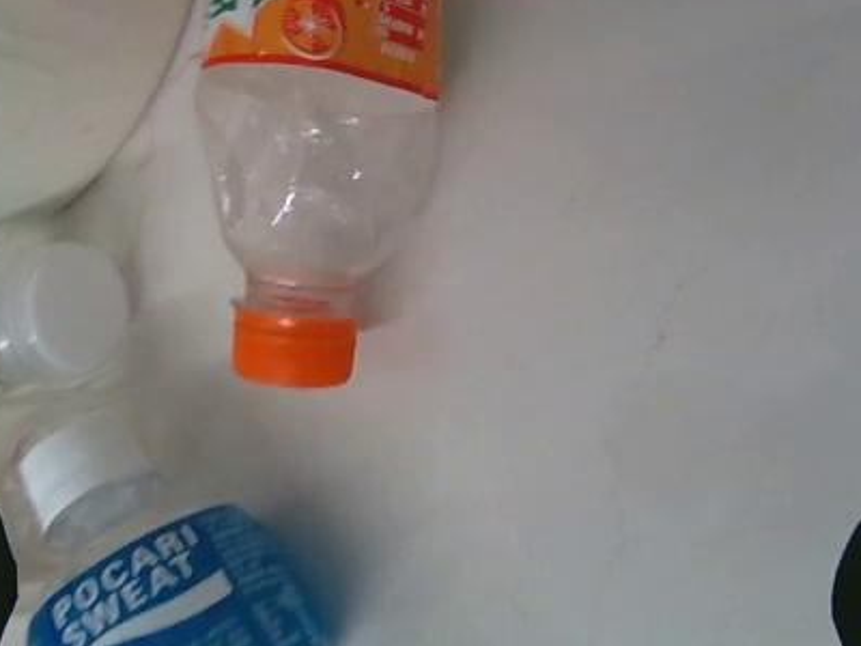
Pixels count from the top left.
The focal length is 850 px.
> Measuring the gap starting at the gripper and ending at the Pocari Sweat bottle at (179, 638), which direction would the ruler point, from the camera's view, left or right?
Left.
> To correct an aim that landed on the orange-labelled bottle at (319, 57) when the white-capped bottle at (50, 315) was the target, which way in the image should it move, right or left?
Left.
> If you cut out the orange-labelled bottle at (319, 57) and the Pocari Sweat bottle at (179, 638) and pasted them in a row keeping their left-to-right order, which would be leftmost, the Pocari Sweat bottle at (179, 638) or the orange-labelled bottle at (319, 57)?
The Pocari Sweat bottle.
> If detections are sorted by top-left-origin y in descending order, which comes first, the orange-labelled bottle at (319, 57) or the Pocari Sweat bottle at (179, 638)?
The Pocari Sweat bottle.
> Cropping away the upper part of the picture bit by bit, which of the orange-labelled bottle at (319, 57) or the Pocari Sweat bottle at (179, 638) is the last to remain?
The Pocari Sweat bottle.
